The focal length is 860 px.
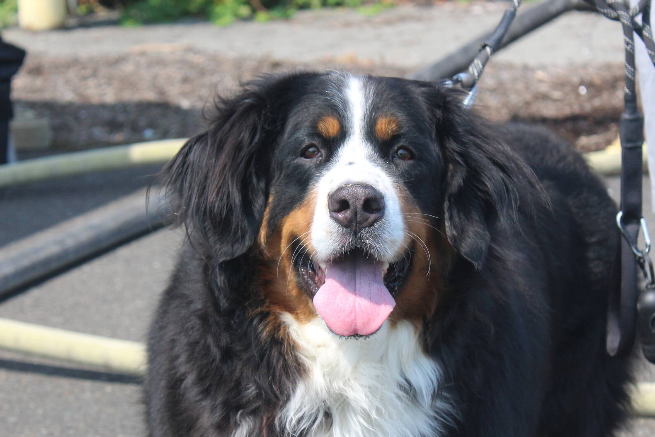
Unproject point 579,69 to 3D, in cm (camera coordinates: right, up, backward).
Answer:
(236, 139, -806)

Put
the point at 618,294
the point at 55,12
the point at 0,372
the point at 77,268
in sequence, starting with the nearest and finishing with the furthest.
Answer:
the point at 618,294, the point at 0,372, the point at 77,268, the point at 55,12

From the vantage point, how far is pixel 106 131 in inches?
285

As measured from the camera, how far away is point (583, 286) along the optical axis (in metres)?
2.76

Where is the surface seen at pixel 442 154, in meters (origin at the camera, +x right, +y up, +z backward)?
(0.31, 0.17, -2.31)

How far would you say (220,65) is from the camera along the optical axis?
8488 mm

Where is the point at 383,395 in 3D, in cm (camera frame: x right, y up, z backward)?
(14, -45, -215)

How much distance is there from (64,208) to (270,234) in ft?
12.5

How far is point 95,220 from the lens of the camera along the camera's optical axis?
525 cm

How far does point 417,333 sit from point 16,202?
4313 millimetres

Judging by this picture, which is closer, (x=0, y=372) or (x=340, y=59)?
(x=0, y=372)

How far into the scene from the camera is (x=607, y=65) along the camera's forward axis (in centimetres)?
814

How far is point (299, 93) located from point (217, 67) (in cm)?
635

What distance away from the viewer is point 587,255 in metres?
2.79

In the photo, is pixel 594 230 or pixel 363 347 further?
pixel 594 230

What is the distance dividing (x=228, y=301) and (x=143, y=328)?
2.17 meters

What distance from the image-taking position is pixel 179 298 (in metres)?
2.32

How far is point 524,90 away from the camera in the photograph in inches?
296

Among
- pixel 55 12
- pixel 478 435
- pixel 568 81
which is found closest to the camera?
pixel 478 435

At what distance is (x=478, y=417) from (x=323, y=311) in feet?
1.59

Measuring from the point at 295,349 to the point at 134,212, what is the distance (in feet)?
11.2

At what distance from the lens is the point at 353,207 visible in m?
1.99

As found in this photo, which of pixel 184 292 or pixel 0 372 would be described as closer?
pixel 184 292
